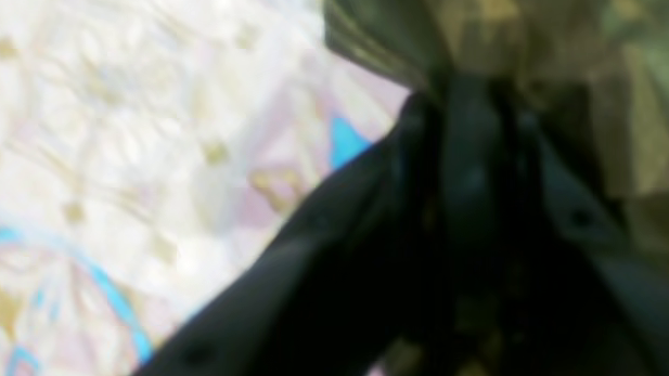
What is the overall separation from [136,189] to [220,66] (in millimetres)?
47

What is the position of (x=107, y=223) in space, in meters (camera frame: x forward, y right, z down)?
(0.199, -0.066, 0.011)

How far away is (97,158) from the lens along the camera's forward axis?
197mm

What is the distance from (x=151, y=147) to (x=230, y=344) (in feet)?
0.42

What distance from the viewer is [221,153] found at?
180mm

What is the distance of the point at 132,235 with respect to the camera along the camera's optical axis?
19.6 cm

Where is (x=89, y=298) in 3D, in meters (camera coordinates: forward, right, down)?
(0.206, -0.074, 0.034)

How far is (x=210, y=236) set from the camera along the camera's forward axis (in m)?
0.19

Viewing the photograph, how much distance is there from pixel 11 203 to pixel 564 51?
17.8 cm

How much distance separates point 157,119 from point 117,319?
0.07m

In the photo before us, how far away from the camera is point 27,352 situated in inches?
8.63

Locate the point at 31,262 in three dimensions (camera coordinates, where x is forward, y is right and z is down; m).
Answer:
(0.213, -0.093, 0.023)

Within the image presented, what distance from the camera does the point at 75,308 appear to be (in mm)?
209

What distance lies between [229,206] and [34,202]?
68 millimetres

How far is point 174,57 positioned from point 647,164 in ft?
0.44

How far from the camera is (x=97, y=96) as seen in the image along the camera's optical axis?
0.637 feet

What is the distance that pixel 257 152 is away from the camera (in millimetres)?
175

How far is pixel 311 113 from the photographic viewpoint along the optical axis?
167 millimetres
